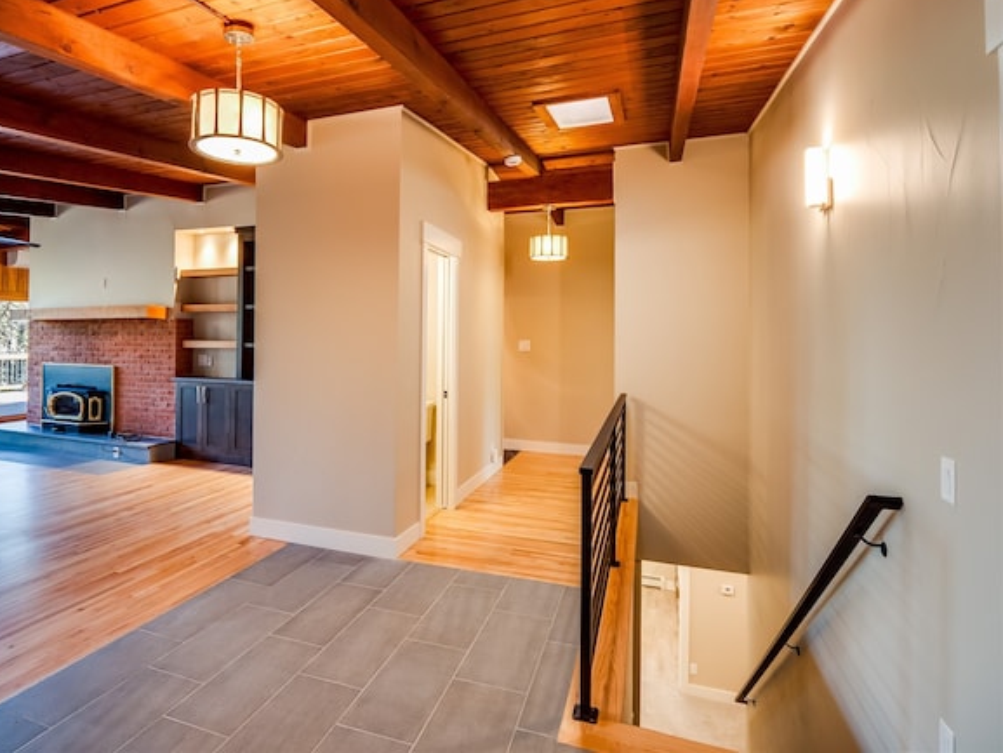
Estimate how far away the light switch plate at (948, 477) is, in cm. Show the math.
Endpoints: (947, 457), (947, 503)
Physical size ≈ 12.9 cm
Apparent size = 503 - 457 = 46 px
Focal length ≈ 570 px
Distance = focal length × physical size / apparent size = 570 × 12.9 / 46 = 159.8 cm
